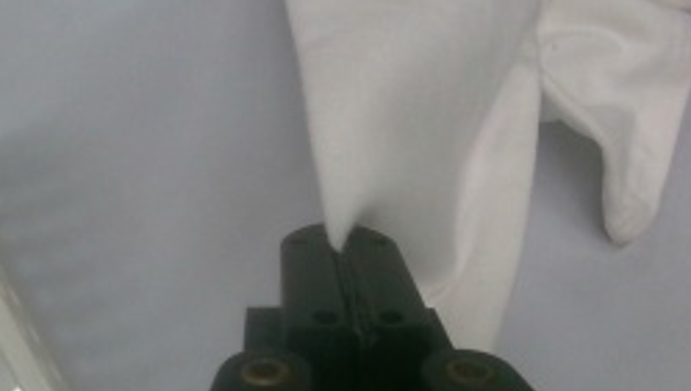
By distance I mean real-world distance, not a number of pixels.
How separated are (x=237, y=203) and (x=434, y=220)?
0.102 metres

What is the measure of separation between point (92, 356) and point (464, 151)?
140mm

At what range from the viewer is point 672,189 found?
28.4cm

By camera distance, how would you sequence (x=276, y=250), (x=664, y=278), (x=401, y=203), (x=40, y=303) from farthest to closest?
(x=664, y=278) > (x=276, y=250) > (x=40, y=303) > (x=401, y=203)

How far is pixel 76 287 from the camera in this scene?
0.671 feet

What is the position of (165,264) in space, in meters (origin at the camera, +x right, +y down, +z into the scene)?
(-0.067, 0.026, 0.216)

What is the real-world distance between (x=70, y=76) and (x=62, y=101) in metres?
0.011

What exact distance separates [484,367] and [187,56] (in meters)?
0.207

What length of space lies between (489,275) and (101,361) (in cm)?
13.2

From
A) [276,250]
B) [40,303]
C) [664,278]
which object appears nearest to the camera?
[40,303]

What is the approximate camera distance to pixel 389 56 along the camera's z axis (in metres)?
0.144

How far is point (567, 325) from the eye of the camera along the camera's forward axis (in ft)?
0.817

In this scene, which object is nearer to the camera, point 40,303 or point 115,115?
point 40,303

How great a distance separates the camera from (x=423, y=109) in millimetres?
149

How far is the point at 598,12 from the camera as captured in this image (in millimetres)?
302

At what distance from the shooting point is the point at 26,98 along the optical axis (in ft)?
0.733

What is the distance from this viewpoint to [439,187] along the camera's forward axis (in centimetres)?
15.3

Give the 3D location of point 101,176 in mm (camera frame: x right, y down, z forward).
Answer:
(-93, -8, 221)

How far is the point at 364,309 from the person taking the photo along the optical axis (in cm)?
8.6

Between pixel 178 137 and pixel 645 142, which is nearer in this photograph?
pixel 178 137

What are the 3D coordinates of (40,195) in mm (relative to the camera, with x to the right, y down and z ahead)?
(-113, 0, 212)

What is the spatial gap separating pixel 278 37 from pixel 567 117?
0.129 metres

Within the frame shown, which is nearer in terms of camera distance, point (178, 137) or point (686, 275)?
point (178, 137)
